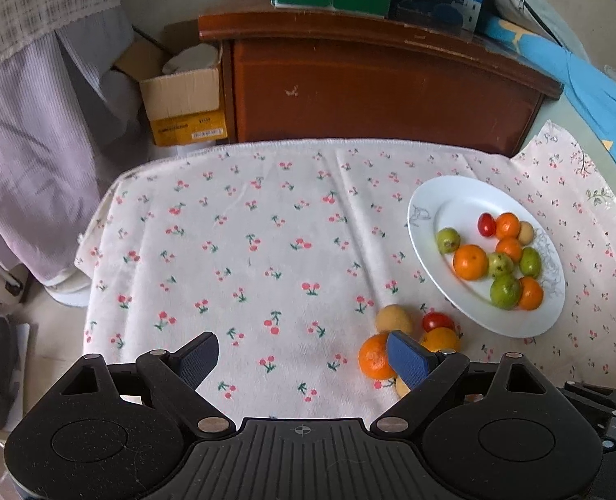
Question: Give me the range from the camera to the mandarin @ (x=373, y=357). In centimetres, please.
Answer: roughly 18.6cm

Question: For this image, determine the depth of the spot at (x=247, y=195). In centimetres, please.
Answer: roughly 29.8cm

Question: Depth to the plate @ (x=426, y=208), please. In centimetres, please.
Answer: roughly 29.1cm

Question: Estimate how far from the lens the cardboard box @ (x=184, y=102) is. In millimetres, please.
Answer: roughly 398mm

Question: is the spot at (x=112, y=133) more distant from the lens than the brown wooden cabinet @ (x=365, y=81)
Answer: yep

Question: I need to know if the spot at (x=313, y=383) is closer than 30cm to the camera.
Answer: yep

